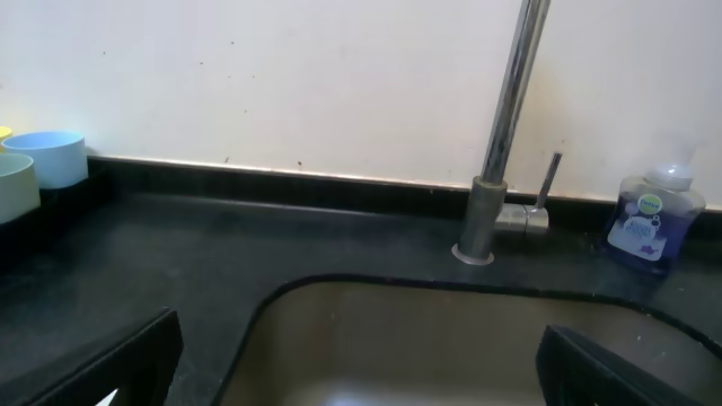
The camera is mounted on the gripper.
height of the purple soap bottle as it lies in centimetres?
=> The purple soap bottle rises 11.4 centimeters from the counter.
